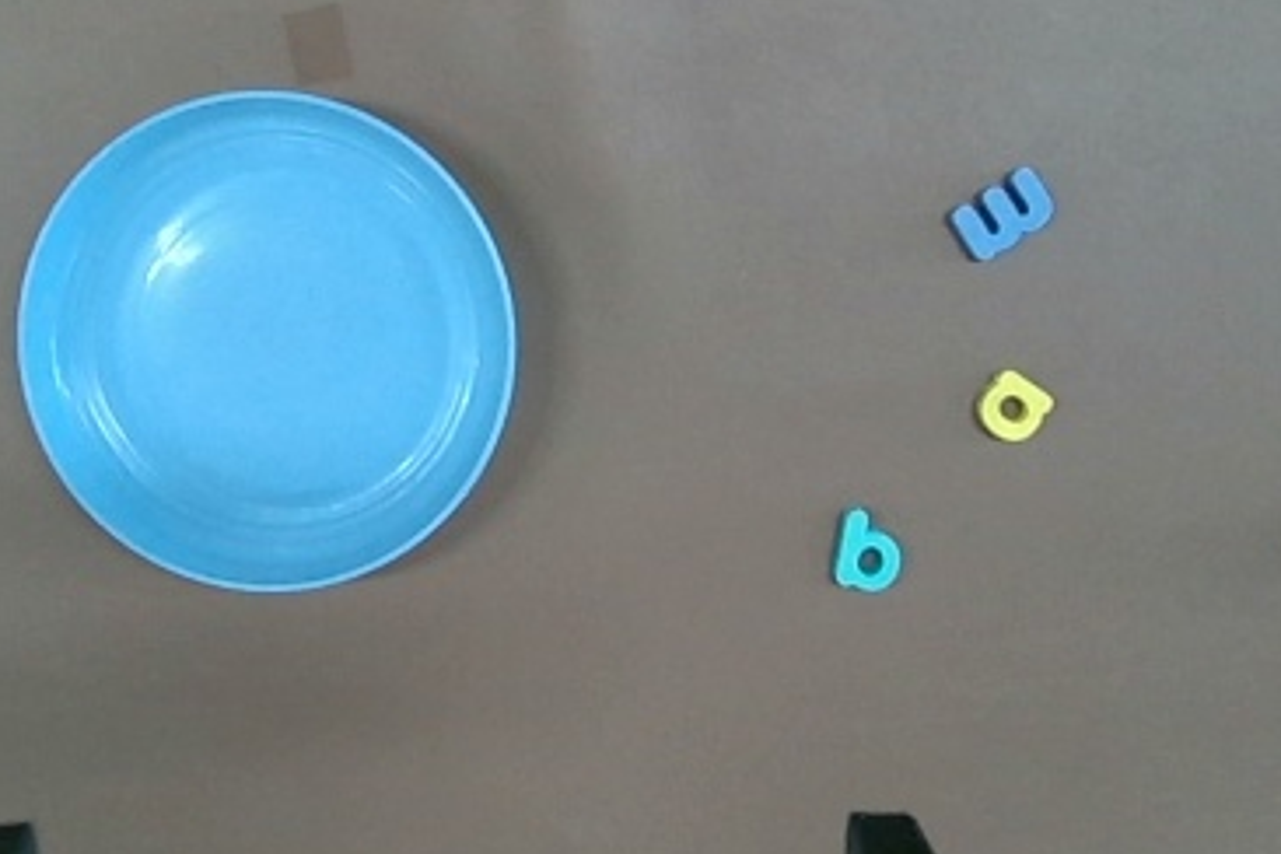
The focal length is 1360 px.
How much distance separates the camera from the blue plate? -> approx. 55.2 centimeters
Quick check: width of the blue plate? -> approx. 19.7 centimeters
